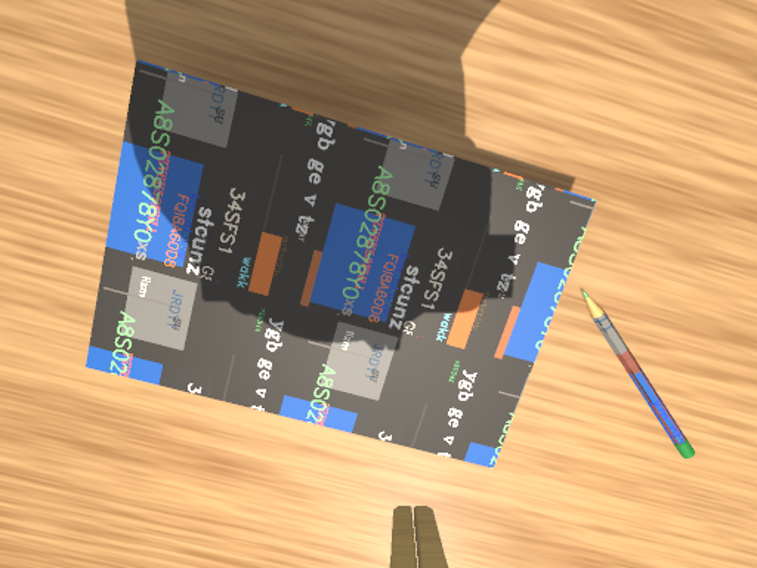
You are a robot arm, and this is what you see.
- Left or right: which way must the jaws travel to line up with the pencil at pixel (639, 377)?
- Right, no doubt.
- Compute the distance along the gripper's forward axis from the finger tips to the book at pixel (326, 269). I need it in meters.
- The book at pixel (326, 269) is 0.09 meters ahead.
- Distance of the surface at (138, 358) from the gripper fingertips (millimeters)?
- Around 151 millimeters, I'd say.
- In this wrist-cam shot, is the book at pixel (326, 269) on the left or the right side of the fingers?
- That's left.
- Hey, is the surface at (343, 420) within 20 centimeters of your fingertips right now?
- Yep
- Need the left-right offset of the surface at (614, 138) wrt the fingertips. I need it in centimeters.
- Should be 11 centimeters to the right.
